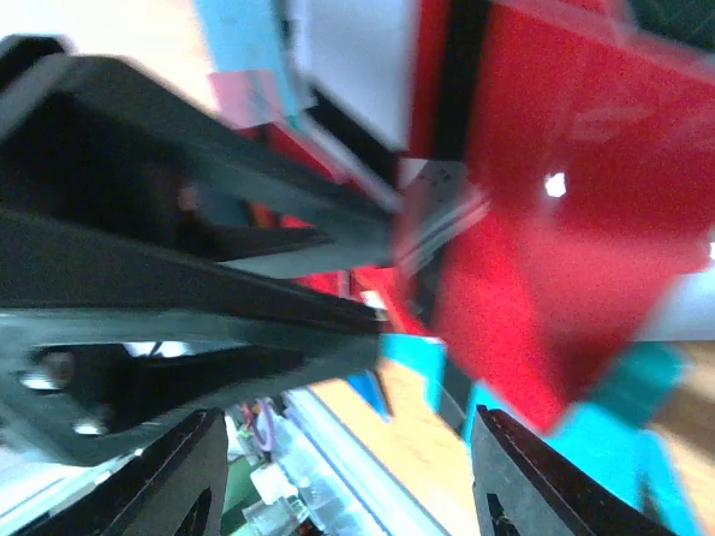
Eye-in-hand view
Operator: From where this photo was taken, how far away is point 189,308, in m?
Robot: ~0.078 metres
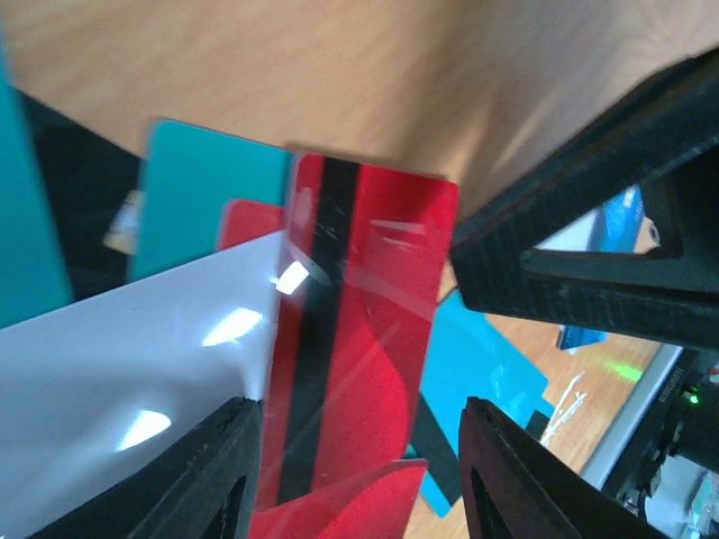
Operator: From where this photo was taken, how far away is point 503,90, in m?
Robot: ~0.127 metres
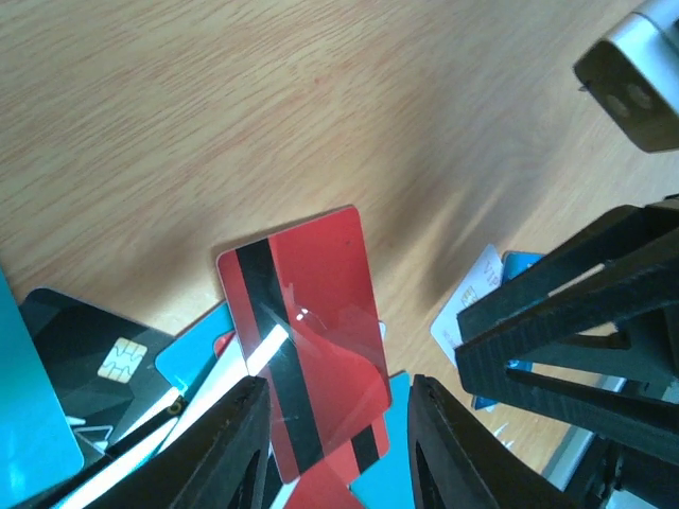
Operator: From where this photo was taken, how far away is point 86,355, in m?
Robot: ~0.103 metres
